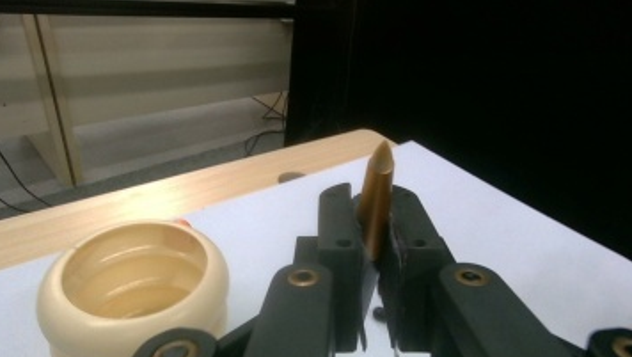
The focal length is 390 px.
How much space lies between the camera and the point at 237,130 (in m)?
2.052

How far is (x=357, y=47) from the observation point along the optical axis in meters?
1.490

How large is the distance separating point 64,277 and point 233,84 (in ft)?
5.414

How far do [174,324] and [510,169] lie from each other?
1.093 metres

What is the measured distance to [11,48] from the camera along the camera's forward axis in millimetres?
1129

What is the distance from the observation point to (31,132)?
4.135 feet

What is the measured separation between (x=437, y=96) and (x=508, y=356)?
1.278 metres

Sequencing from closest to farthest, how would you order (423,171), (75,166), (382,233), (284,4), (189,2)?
(382,233)
(423,171)
(189,2)
(284,4)
(75,166)

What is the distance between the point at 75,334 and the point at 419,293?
0.189 m

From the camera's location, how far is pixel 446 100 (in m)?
1.215

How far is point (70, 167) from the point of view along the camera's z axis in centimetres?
140.5

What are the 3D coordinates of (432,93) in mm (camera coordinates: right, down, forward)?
(382, -279, 1256)

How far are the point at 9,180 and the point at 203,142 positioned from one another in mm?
757

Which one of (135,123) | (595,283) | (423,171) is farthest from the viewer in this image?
(135,123)

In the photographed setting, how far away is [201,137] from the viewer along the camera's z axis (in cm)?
189.6

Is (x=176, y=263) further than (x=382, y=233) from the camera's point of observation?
Yes

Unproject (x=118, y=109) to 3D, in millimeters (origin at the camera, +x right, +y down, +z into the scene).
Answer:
(-725, -253, 1439)

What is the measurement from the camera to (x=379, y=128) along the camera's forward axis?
150.6 centimetres

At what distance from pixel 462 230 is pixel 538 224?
0.128m

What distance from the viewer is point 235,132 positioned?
6.677 feet

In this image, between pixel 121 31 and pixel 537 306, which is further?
pixel 121 31

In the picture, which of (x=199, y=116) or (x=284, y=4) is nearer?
(x=284, y=4)

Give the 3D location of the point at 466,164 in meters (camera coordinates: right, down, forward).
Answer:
(0.477, -0.045, 1.208)
